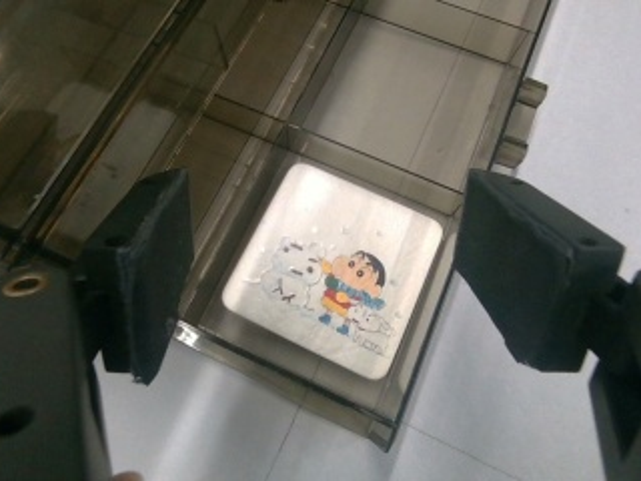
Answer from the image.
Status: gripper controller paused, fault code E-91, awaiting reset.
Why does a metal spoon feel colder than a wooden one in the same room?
Metal conducts heat away from your hand faster than wood does.

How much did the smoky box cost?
Can't tell from the photo.

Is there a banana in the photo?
No, there is no banana in the photo.

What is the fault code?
The fault code is E-91.

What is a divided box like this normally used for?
It is normally used for storing small items and keeping them sorted.

What distance separates the spot at (535, 435) from the spot at (13, 213)? Answer in inches. Number only.
5.9

